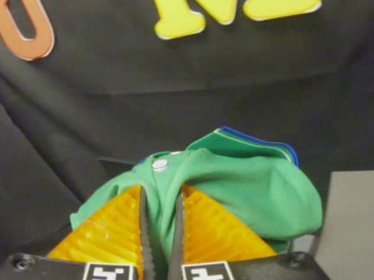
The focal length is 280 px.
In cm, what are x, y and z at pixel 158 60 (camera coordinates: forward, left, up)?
(66.6, 6.9, 22.2)

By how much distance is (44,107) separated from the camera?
0.957m

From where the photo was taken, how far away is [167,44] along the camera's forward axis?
621 millimetres

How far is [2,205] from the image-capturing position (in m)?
1.071

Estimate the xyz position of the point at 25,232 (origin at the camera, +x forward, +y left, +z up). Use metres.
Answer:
(1.173, 0.769, -0.588)

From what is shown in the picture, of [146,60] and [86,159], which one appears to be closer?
[146,60]

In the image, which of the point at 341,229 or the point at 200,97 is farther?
the point at 200,97

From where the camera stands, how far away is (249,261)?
0.081 metres

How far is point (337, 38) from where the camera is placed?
1.644 ft

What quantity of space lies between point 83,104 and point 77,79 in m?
0.115

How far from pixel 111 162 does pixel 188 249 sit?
108.8cm

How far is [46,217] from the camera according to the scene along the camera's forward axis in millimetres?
1228

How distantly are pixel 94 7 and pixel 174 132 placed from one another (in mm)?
474

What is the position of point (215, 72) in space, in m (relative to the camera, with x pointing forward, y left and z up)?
(0.652, -0.068, 0.180)

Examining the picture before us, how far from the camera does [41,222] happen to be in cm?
121.5

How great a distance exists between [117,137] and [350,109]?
75.1cm

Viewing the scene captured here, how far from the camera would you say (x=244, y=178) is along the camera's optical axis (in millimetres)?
157

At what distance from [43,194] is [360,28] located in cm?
137.5

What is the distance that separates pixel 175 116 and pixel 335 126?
0.451m

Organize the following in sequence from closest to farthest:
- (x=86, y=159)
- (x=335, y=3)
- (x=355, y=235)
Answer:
1. (x=355, y=235)
2. (x=335, y=3)
3. (x=86, y=159)

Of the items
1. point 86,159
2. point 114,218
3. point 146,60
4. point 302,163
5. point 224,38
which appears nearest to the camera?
point 114,218

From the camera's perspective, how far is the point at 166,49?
0.634 m

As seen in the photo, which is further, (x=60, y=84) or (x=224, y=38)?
(x=60, y=84)
